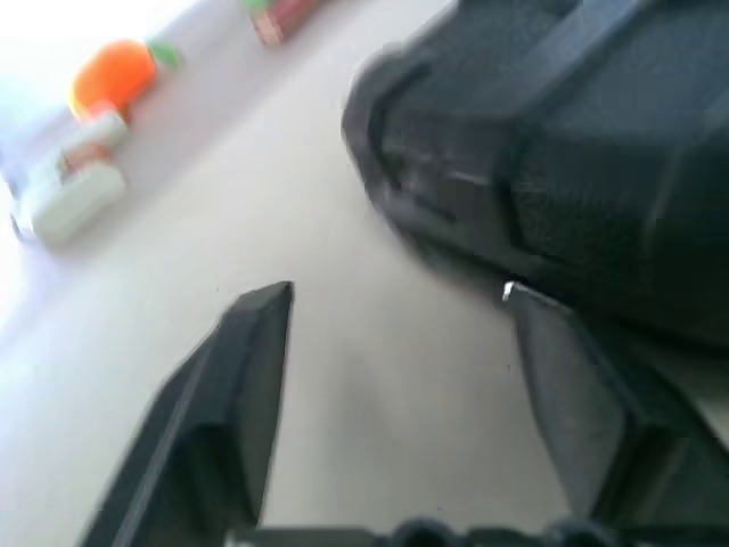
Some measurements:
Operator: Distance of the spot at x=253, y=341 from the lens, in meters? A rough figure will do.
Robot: 0.07 m
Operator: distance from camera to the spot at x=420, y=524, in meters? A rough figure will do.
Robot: 0.06 m
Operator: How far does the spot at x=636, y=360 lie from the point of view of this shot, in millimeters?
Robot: 70 mm
